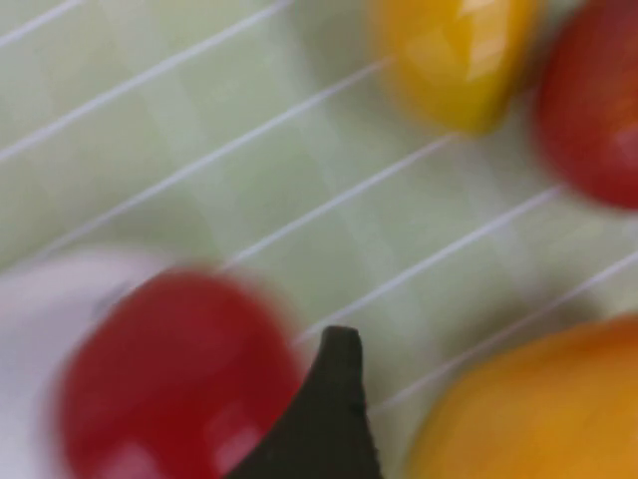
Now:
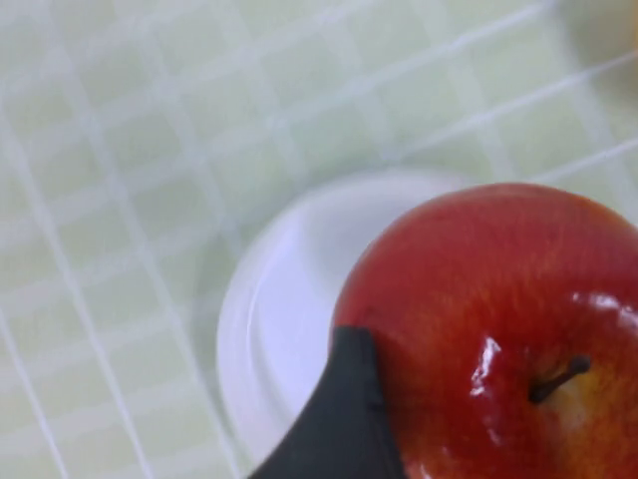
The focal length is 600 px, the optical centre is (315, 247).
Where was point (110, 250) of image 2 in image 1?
out of view
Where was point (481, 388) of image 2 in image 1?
out of view
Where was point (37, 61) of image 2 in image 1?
out of view
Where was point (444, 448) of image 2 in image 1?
out of view
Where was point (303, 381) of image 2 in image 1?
out of view
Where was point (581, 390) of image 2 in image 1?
out of view
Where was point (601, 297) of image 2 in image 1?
out of view
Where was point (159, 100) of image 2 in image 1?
out of view
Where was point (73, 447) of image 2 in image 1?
out of view
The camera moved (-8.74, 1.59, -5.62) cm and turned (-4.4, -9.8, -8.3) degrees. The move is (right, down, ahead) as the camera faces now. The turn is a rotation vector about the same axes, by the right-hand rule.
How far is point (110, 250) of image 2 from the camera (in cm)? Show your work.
In image 1: out of view, so can't triangulate
Depth ≈ 33.6 cm
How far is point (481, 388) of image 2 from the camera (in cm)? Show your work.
In image 1: out of view, so can't triangulate
Depth ≈ 9.8 cm
